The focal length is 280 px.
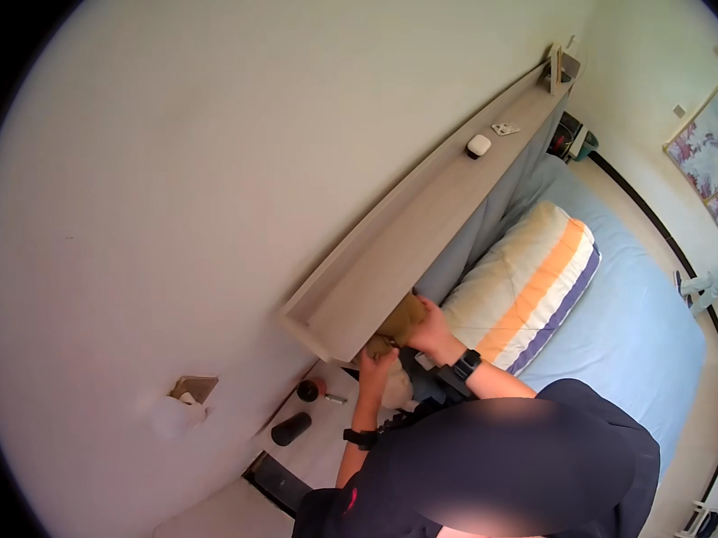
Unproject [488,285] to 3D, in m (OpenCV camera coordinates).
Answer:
(0.392, 0.046, 0.777)

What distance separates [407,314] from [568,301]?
2.315ft

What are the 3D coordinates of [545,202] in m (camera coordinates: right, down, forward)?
(0.729, -0.280, 0.894)

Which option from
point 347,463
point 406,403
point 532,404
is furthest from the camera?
point 406,403

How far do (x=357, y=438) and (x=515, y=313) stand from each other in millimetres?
611

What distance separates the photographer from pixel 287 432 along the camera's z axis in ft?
2.157

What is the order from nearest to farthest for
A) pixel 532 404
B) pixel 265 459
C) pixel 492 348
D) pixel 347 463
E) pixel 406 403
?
pixel 532 404, pixel 347 463, pixel 492 348, pixel 406 403, pixel 265 459

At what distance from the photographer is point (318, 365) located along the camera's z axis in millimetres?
945

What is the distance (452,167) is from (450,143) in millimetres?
63

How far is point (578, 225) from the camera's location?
78.8cm

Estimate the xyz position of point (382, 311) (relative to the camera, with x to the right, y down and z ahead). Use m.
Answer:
(0.043, 0.076, 0.492)

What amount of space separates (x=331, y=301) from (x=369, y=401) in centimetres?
19.2

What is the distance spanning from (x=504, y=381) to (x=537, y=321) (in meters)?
0.494

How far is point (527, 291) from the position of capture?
0.763 m

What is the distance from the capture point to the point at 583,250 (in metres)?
0.764

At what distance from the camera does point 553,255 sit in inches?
30.38

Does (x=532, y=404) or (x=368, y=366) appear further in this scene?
(x=368, y=366)

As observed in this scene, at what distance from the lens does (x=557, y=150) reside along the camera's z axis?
45.56 inches

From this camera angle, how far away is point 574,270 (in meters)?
0.759

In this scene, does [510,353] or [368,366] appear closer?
[368,366]

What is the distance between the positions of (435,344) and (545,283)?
22.96 inches

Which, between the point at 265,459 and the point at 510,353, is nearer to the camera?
the point at 510,353

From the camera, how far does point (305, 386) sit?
85.4cm
